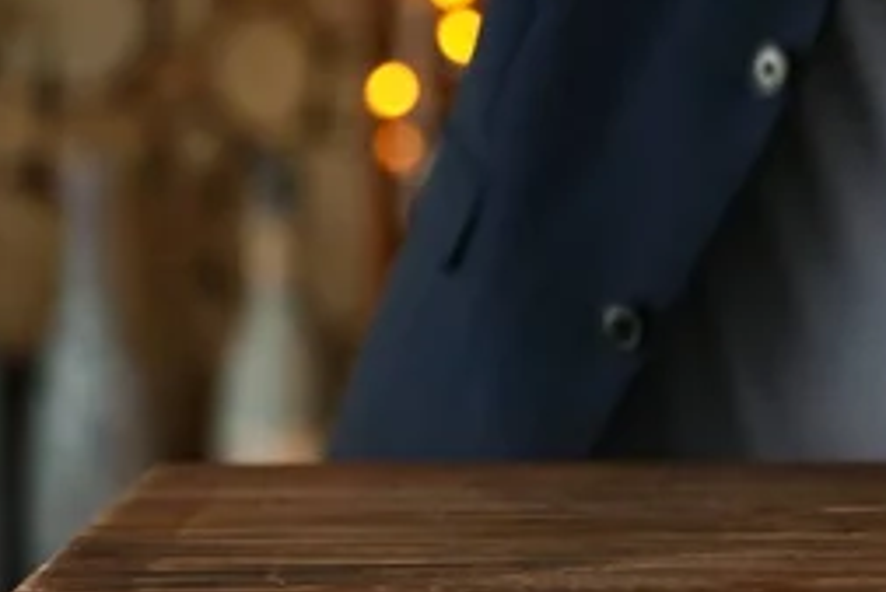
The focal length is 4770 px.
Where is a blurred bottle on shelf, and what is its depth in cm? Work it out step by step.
Position in the image: (85, 376)
Opposite edges: (61, 548), (96, 155)
Apparent size = √((96 - 61)² + (548 - 155)²) = 395 px
Actual size ≈ 26.8 cm
Distance from the camera = focal length · actual size / apparent size = 4770 · 26.8 / 395 = 323.6 cm
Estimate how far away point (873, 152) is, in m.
1.946
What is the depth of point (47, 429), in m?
3.254
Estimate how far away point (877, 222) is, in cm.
194.6
